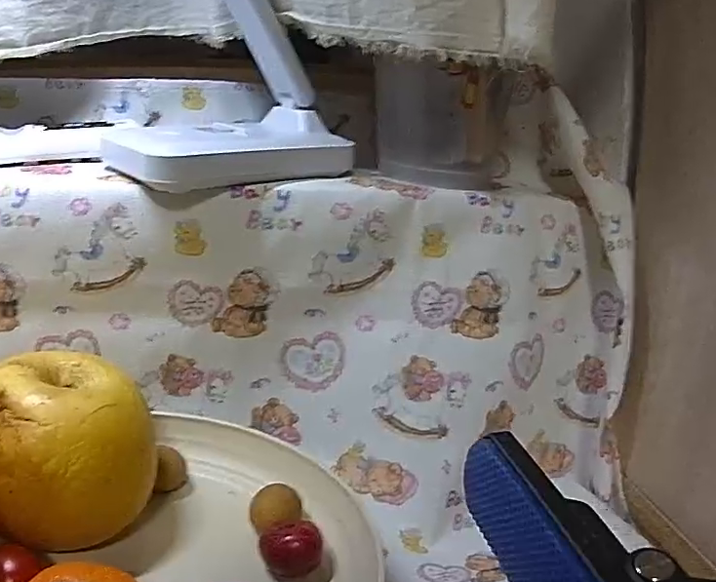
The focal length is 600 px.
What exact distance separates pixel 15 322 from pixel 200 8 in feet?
0.760

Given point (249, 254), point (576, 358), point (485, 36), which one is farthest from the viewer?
point (576, 358)

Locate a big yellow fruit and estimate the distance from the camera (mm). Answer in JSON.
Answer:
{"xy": [58, 453], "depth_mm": 189}

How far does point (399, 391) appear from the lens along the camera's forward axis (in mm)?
325

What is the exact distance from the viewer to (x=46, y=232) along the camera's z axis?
0.264 m

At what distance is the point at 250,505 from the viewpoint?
25.3 cm

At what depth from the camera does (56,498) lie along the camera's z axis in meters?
0.188

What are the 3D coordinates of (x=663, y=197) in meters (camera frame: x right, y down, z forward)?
(0.185, -0.051, 0.321)

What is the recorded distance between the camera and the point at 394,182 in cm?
33.4

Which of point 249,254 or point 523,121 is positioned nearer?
point 249,254

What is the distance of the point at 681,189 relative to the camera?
1.005ft

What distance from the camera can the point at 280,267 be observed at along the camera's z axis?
30.6cm

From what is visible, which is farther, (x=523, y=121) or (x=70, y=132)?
(x=523, y=121)

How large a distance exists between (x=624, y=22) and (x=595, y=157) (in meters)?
0.091

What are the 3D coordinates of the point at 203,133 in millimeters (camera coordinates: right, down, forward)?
(-81, -85, 304)

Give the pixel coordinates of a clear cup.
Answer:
[428,132]

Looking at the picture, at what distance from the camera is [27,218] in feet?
0.852

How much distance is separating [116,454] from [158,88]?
0.832ft

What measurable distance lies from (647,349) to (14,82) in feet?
1.458
